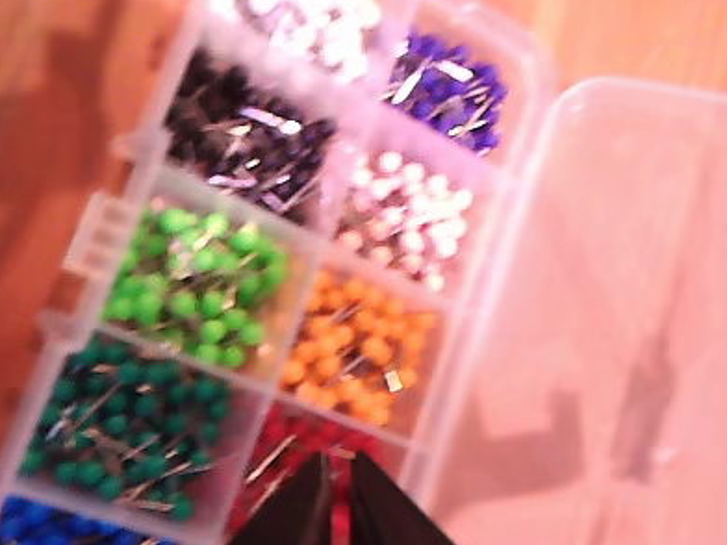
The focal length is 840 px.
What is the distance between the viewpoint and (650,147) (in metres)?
0.189

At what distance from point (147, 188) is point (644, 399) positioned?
118mm

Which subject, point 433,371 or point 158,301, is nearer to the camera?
point 158,301

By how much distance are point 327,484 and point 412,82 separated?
0.076 meters

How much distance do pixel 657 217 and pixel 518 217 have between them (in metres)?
0.046

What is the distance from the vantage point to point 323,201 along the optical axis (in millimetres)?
146

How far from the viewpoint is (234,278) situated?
137mm

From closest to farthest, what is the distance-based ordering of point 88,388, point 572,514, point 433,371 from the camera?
1. point 88,388
2. point 433,371
3. point 572,514

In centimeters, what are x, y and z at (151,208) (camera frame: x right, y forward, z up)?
(-3.2, 12.7, 1.0)

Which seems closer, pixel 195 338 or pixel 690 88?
pixel 195 338

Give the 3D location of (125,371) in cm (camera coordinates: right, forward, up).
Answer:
(-3.6, 12.6, -1.5)

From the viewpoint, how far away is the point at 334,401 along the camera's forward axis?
0.145 m

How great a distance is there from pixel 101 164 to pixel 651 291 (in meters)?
0.119

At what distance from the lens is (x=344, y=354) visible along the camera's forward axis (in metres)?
0.147

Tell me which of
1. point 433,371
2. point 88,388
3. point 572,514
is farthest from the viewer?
point 572,514

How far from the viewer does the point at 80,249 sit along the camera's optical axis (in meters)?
0.135

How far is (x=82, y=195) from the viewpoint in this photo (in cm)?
13.6

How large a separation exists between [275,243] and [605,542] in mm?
98

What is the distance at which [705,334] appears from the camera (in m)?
0.193

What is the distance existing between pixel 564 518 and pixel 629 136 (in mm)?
83

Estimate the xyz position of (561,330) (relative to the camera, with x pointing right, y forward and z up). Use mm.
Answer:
(41, 176, -12)

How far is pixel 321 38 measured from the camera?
147 mm
